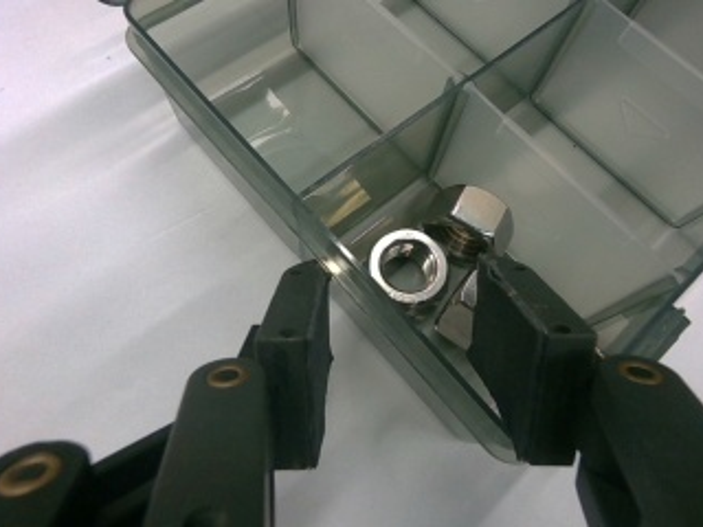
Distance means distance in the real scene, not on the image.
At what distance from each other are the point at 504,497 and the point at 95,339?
0.110 metres

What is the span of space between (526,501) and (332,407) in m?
0.053

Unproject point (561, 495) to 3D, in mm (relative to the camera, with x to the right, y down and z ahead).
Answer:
(52, 58, 117)

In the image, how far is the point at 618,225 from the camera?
0.098m

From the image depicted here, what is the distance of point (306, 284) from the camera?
85mm

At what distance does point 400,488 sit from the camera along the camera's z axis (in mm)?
115

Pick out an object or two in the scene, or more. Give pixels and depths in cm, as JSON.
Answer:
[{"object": "hex nut", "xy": [409, 266], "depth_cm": 12.4}, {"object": "hex-headed bolt", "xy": [471, 220], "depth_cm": 10.7}]

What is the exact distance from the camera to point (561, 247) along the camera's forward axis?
11.6 cm

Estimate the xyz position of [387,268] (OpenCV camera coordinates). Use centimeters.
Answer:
(0.9, 0.1, 12.2)

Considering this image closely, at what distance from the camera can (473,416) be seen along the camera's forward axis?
0.251 ft

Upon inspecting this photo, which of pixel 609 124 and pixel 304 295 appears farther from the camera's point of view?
pixel 609 124

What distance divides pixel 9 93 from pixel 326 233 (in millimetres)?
130

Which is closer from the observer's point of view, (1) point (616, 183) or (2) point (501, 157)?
(2) point (501, 157)

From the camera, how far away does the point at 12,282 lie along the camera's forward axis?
5.01 inches

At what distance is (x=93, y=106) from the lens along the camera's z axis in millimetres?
149

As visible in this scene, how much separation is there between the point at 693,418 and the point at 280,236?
10.5cm

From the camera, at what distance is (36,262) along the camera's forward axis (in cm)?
13.0
